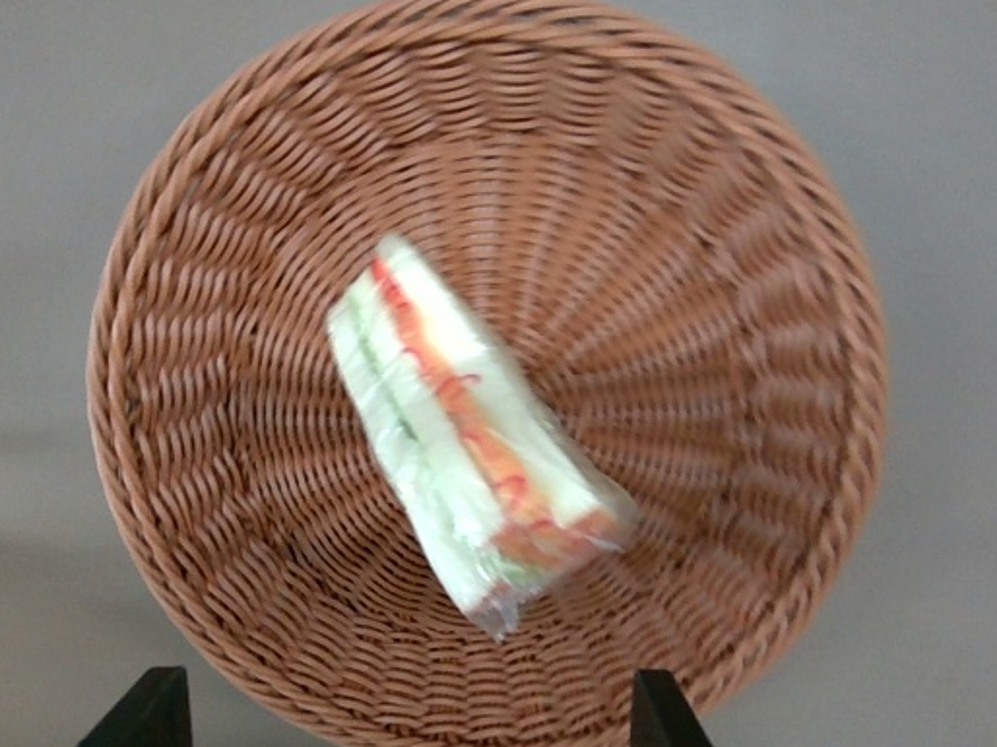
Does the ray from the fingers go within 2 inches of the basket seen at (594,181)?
nope
